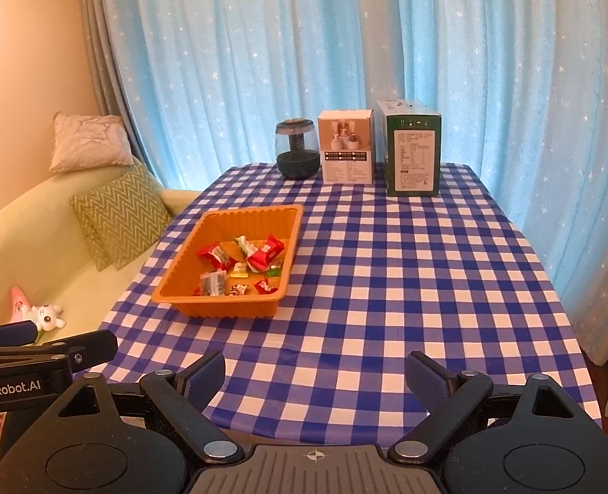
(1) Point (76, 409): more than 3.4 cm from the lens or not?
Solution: yes
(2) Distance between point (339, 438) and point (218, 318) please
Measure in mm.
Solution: About 272 mm, straight-line.
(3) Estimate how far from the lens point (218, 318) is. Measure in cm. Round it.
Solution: I'd say 50 cm.
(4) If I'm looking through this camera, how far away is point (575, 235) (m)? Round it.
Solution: Somewhere near 0.85 m.
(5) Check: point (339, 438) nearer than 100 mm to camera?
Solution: no
